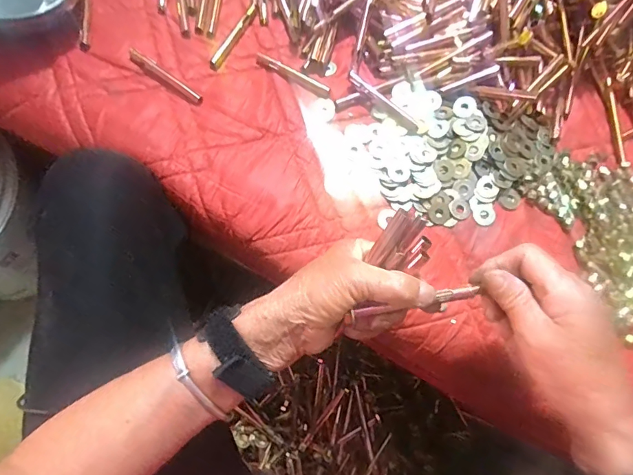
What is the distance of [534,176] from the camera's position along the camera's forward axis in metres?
0.435

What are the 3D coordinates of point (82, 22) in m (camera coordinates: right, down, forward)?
(-0.247, -0.227, 0.451)

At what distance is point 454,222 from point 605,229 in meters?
0.151

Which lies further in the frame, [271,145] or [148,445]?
[271,145]

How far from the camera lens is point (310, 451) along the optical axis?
2.005ft

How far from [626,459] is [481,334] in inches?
6.08

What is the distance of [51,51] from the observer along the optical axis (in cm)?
43.8

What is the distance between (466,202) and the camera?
16.95 inches

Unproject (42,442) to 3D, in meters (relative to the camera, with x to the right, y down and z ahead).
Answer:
(-0.181, 0.135, 0.282)

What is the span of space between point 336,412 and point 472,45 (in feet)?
1.654

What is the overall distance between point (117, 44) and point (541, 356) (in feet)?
1.598

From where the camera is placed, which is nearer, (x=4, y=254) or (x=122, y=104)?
(x=122, y=104)

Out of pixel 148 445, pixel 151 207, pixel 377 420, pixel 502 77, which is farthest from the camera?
pixel 377 420

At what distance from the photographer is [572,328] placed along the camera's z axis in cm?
26.5

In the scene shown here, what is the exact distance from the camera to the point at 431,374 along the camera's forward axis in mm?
423

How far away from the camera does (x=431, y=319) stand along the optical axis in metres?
0.394

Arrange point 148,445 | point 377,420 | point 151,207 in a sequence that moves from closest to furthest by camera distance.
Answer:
point 148,445 → point 151,207 → point 377,420

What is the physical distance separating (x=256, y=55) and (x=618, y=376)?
43.1cm

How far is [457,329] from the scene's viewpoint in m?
0.390

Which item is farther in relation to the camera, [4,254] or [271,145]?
[4,254]

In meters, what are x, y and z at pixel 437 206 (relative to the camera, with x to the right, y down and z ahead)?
(0.120, -0.031, 0.423)

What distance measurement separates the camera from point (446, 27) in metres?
0.462

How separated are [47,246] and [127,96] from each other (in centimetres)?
17.9
